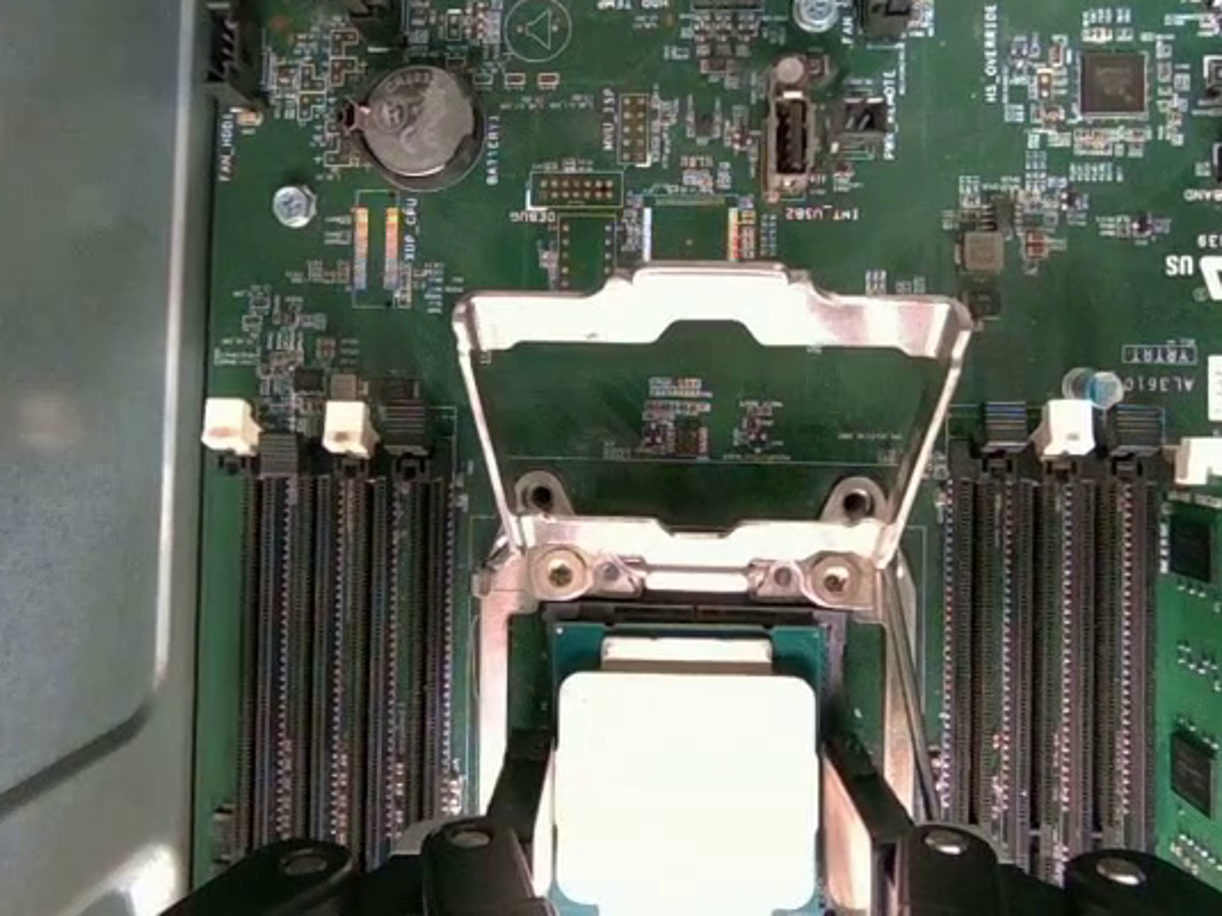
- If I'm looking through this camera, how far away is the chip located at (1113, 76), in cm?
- 15.7 centimeters.
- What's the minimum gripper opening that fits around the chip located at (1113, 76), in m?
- About 0.011 meters.
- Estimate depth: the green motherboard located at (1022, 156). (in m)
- Somewhere near 0.158 meters.
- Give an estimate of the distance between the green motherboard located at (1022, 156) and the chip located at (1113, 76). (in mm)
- About 21 millimeters apart.
